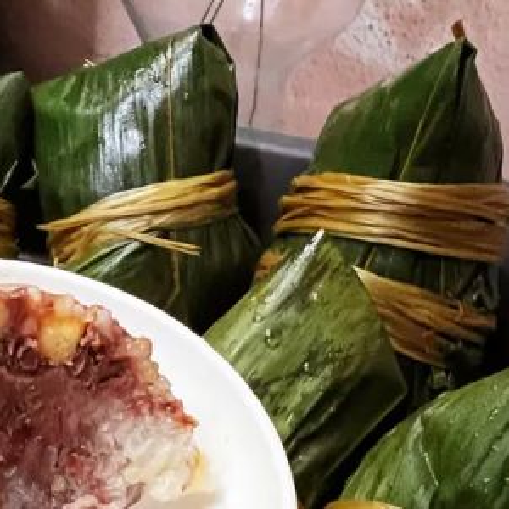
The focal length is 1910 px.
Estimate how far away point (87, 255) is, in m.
0.709
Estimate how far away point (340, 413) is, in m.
0.667
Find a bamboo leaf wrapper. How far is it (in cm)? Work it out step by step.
Location: (421, 150)
Endpoints: (411, 68), (435, 394)
Apparent size = sqrt((435 - 411)**2 + (394 - 68)**2) = 327 px
Physical size ~ 12.0 cm
Distance from the camera = focal length * physical size / apparent size = 1910 * 12.0 / 327 = 70.1 cm
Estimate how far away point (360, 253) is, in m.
0.701
